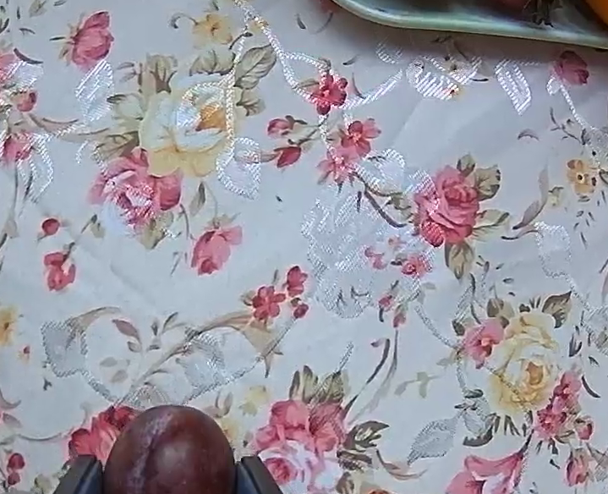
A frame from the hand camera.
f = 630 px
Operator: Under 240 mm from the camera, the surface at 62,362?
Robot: yes
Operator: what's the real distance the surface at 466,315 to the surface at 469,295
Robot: about 6 mm
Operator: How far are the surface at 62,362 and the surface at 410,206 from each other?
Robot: about 105 mm
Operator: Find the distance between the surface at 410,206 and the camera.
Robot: about 176 mm
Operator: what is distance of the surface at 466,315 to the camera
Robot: about 177 mm
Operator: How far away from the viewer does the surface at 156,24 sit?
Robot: about 169 mm
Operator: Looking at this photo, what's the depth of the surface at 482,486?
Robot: about 175 mm
